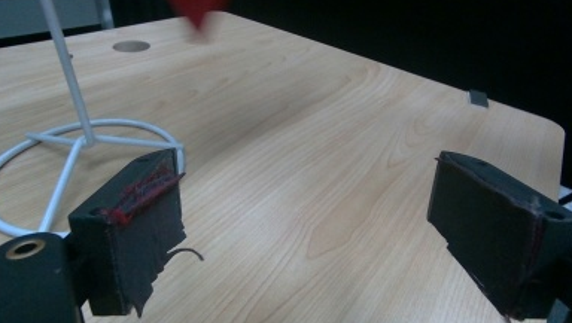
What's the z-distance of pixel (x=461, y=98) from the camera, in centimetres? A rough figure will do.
Around 43 cm.

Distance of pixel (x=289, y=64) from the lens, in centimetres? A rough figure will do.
That's 46 cm.

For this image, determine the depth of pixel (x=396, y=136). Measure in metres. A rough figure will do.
Its depth is about 0.33 m.

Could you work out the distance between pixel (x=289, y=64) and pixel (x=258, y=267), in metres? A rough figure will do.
roughly 0.33 m

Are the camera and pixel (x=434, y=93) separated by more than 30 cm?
yes

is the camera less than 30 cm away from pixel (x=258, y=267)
yes

